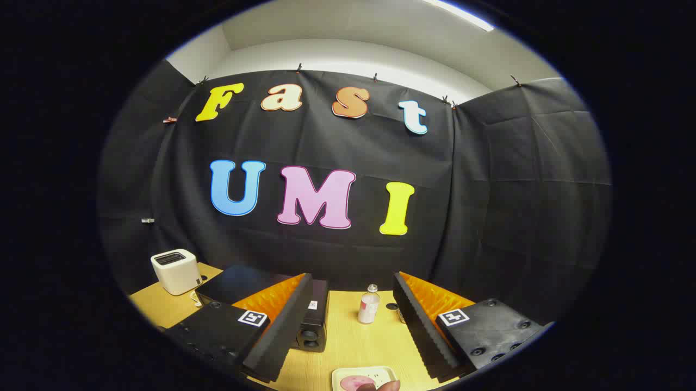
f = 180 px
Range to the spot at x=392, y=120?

0.858 m

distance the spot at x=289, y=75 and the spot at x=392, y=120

0.718 m

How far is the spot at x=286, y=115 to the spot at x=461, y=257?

1.270 m

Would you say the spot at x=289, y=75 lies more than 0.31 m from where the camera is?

yes

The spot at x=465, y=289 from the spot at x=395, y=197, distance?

0.715 m

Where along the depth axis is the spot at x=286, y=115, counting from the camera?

0.762 m

